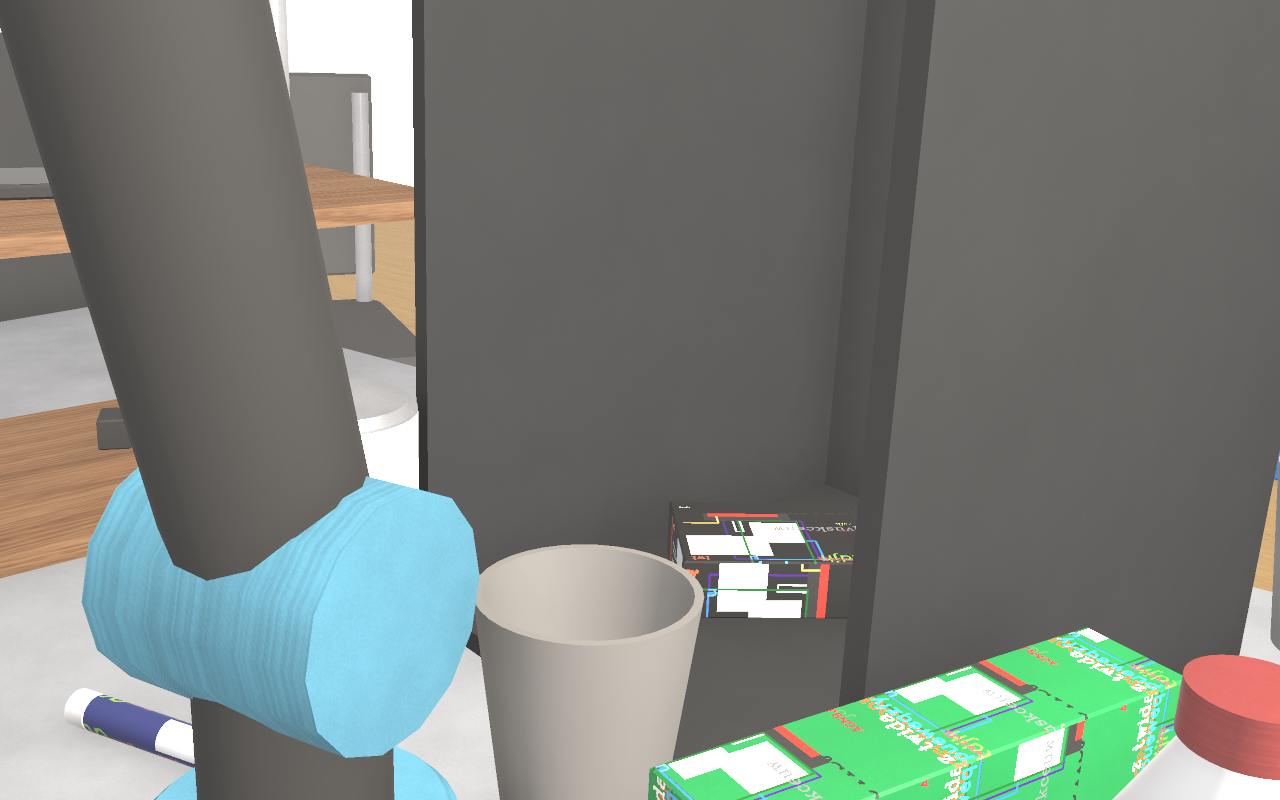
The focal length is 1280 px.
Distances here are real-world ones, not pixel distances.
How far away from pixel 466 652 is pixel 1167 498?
299mm

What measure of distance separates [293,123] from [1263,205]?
364 millimetres

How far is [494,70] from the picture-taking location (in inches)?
21.30

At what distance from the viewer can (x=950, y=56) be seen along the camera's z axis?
13.36 inches

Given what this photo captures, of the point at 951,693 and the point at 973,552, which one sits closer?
the point at 951,693

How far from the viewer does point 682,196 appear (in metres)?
0.63

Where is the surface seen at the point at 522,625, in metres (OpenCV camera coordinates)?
(-0.041, 0.078, 0.444)

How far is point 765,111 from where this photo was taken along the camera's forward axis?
65.2cm

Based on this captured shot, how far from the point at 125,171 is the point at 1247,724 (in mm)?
265

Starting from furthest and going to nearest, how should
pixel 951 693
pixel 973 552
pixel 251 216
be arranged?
pixel 973 552 → pixel 951 693 → pixel 251 216

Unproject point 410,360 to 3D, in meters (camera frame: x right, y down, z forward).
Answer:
(-0.345, -0.059, 1.919)

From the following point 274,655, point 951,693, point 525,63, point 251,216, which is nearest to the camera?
point 251,216

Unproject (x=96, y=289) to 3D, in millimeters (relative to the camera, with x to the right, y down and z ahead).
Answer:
(-127, -26, 299)

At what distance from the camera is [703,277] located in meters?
0.65

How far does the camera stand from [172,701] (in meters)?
0.52

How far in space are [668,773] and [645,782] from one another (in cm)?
8.9

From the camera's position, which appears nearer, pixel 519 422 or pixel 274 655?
pixel 274 655

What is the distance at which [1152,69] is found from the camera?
407 mm

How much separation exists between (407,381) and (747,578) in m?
0.45

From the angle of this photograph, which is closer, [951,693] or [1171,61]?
[951,693]

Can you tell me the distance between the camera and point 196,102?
0.28m

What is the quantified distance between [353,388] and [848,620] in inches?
10.56

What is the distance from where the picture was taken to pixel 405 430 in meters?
0.54
